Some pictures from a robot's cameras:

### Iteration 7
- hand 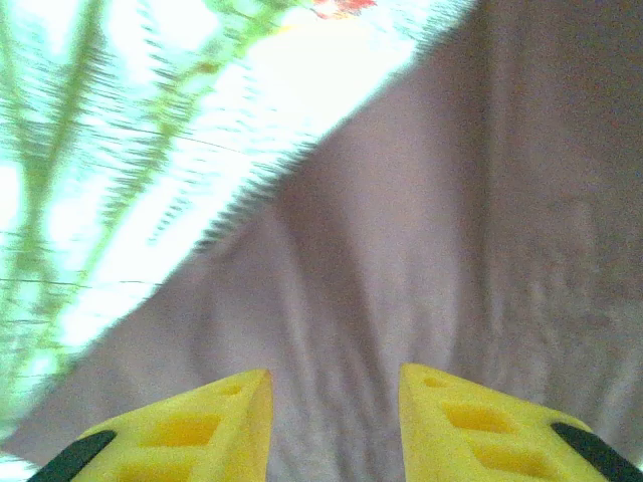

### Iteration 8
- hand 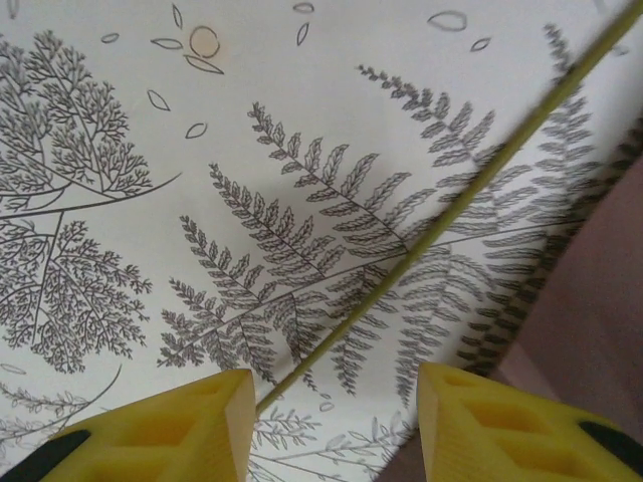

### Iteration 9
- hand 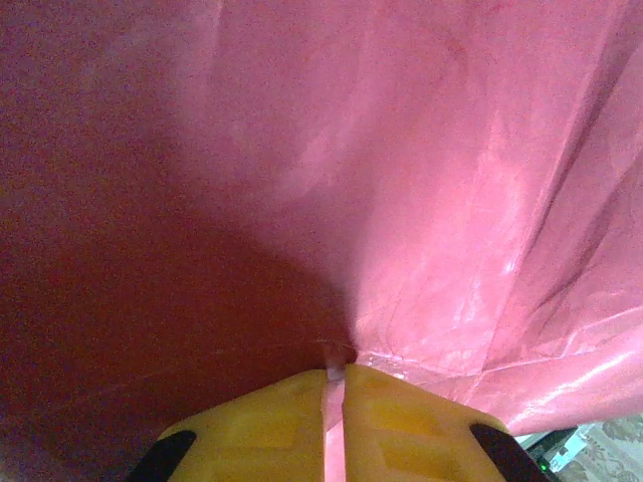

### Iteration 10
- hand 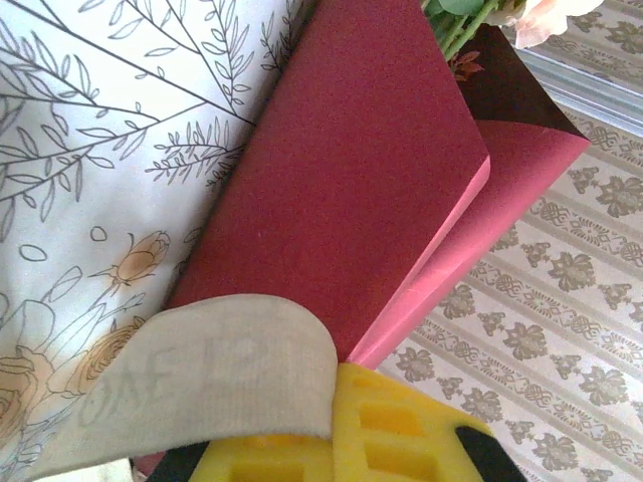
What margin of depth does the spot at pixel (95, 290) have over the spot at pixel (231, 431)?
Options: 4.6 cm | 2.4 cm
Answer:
4.6 cm
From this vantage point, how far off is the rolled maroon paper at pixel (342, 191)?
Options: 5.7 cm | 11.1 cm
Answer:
11.1 cm
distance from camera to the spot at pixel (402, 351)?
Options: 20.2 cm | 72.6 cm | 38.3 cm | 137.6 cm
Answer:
72.6 cm
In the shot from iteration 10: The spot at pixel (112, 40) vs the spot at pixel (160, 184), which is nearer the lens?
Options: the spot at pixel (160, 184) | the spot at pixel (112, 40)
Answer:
the spot at pixel (112, 40)
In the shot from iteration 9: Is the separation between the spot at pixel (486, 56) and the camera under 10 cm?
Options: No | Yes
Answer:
Yes
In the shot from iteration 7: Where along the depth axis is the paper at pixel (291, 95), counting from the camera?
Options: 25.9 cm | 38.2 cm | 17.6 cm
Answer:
17.6 cm
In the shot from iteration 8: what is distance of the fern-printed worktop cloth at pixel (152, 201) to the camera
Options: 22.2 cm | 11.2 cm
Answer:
11.2 cm
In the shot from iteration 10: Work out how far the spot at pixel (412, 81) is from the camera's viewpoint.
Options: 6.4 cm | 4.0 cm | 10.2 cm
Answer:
10.2 cm
